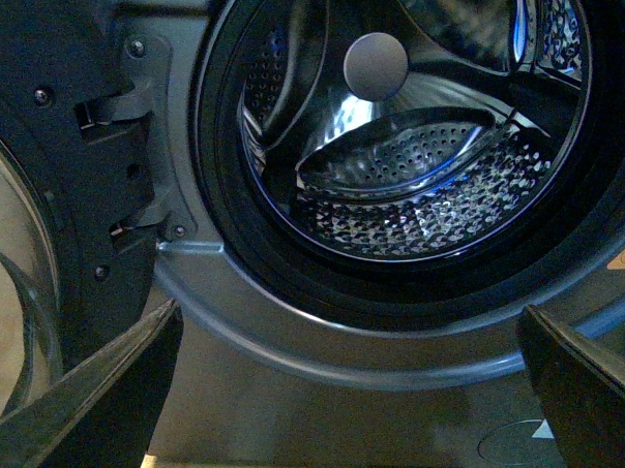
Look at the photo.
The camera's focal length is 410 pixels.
Please give distance of the hinge at [128, 106] from the surface at [129, 86].
Answer:
roughly 0.6 inches
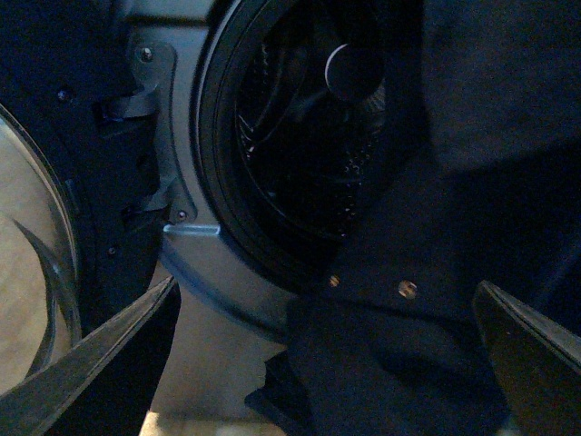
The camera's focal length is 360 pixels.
Please give distance of the surface at [536, 331] from the surface at [89, 174].
Answer:
roughly 10.3 inches
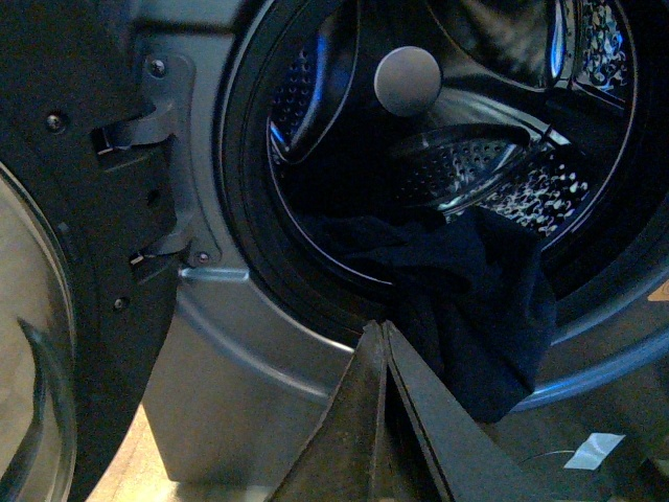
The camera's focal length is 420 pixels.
Please give distance of the open door at [74, 271] from the clothes at [471, 303].
Answer:
roughly 12.7 inches
